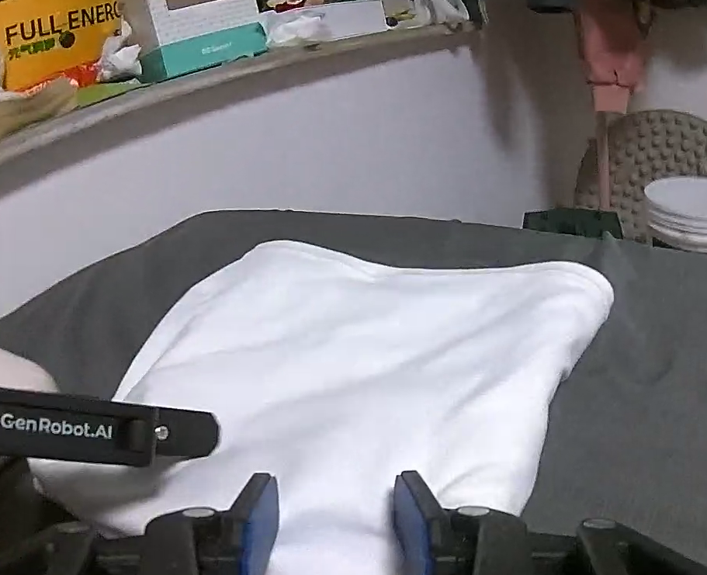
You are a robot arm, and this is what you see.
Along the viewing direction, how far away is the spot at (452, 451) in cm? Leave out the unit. 16.2
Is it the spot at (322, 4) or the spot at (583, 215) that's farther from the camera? spot at (583, 215)
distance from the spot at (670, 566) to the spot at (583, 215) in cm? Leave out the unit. 109.4
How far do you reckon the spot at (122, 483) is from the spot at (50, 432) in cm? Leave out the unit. 3.3
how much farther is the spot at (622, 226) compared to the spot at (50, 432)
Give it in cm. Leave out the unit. 95.9
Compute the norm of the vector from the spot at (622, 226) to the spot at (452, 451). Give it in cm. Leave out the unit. 110.1
